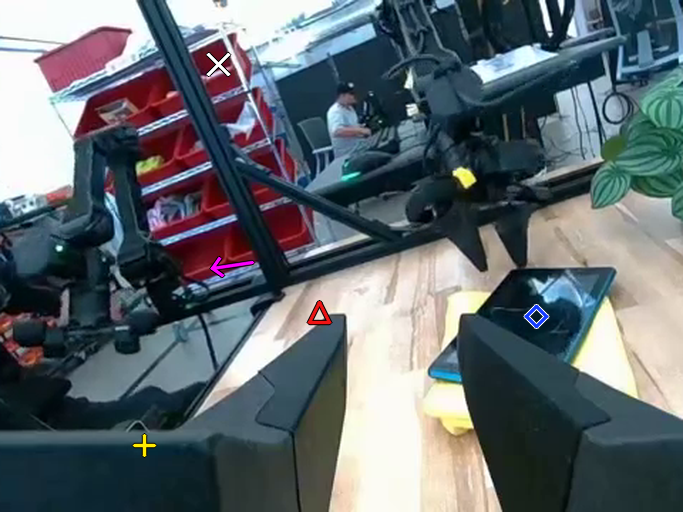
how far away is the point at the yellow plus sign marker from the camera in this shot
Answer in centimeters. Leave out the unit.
3.5

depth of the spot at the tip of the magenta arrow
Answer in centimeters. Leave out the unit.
348.7

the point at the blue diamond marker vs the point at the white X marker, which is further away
point at the white X marker

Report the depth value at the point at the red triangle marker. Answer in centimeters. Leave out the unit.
67.1

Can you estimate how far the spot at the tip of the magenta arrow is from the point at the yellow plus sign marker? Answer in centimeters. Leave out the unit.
357.8

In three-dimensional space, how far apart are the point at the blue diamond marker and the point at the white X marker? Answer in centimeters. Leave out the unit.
309.8

